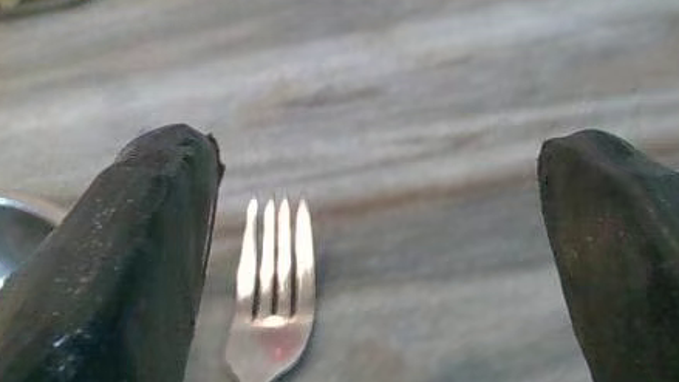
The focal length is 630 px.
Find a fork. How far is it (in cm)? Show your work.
Position in the image: (276, 285)
Edge pixels: (228, 341), (302, 352)
Apparent size = sqrt((302 - 228)^2 + (352 - 341)^2) = 75 px
True size ≈ 1.9 cm
Depth = focal length * true size / apparent size = 630 * 1.9 / 75 = 16.0 cm
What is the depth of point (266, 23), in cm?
33.1
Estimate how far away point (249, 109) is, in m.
0.259
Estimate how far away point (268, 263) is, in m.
0.177
